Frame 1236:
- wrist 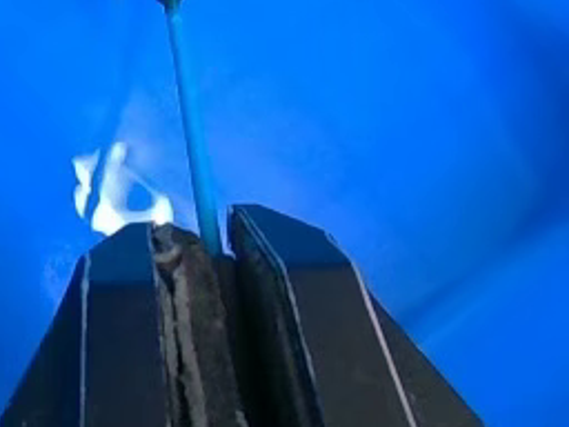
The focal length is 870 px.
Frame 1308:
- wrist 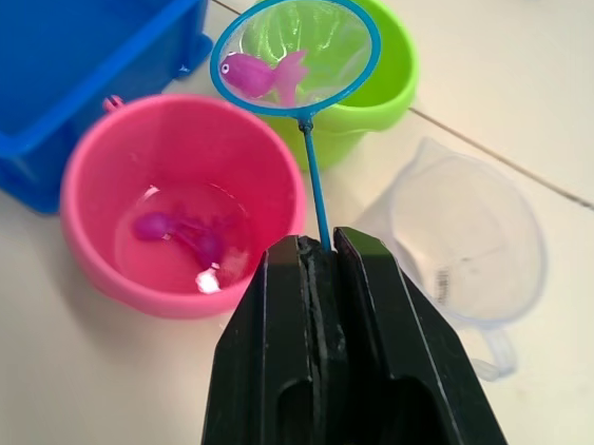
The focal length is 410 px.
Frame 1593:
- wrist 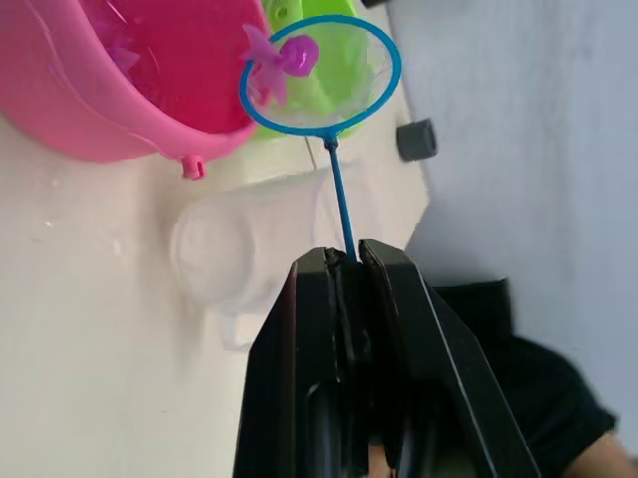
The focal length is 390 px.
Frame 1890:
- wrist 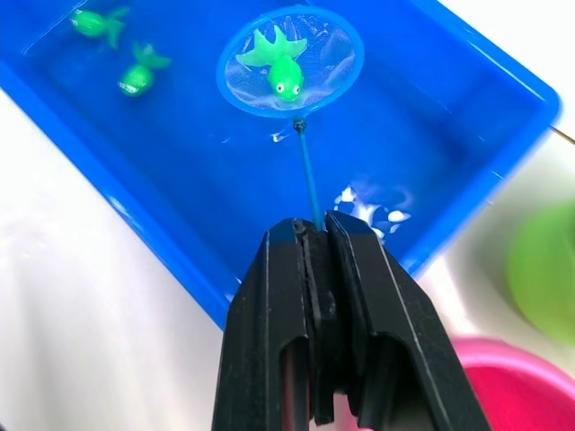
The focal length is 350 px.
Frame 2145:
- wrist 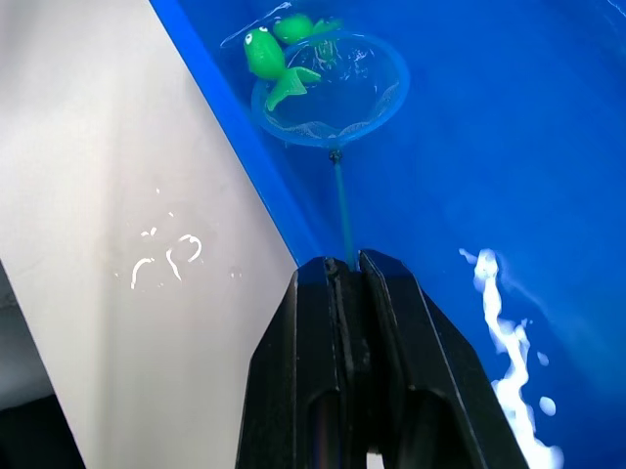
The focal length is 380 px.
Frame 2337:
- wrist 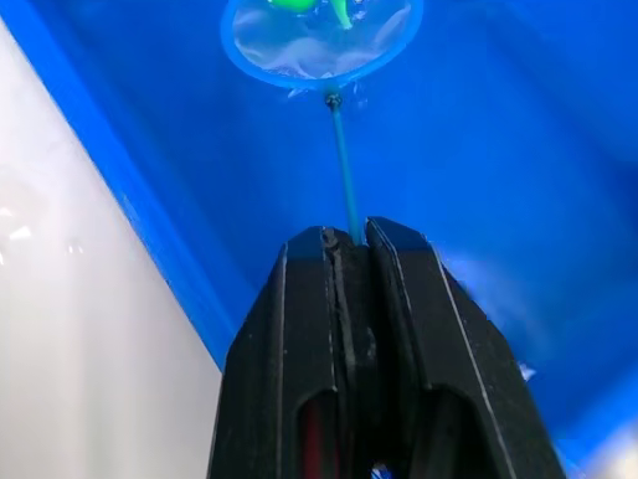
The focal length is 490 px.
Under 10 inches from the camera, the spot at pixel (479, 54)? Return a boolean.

True

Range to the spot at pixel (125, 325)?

The camera is 7.6 inches from the spot at pixel (125, 325).

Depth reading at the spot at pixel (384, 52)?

I'd say 6.5 inches.

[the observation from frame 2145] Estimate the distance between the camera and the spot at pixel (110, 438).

Around 7.2 inches.

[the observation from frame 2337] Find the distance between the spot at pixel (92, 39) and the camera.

Roughly 8.7 inches from the viewpoint.

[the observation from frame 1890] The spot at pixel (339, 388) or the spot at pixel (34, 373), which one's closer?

Closer: the spot at pixel (339, 388)

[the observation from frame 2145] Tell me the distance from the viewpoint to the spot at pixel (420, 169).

Somewhere near 7.1 inches.

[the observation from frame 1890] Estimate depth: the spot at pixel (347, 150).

I'd say 8.5 inches.

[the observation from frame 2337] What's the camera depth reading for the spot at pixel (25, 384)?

7.4 inches.

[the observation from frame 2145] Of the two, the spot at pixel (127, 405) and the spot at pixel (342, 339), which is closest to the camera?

The spot at pixel (342, 339), it seems.

